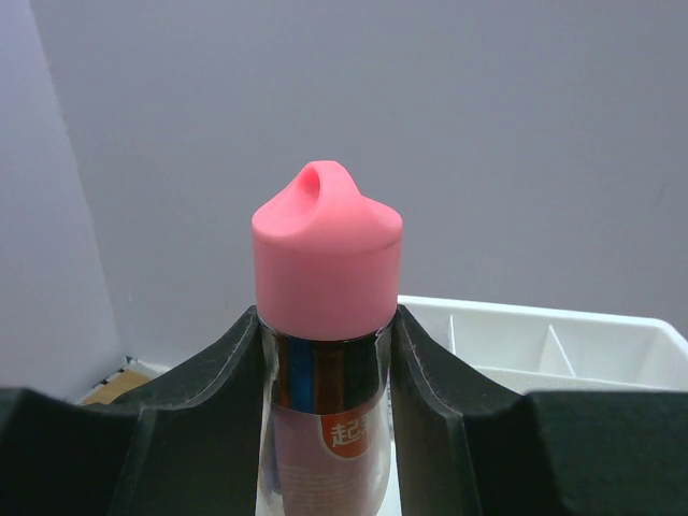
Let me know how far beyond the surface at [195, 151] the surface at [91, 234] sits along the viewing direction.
10.8 cm
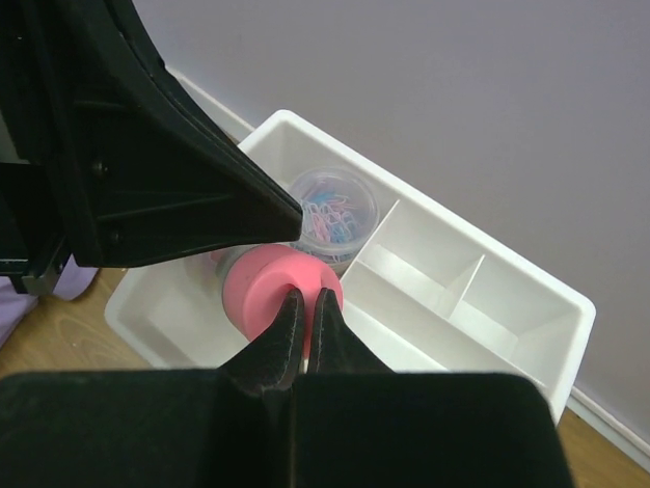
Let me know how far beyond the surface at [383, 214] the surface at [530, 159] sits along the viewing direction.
8.8 cm
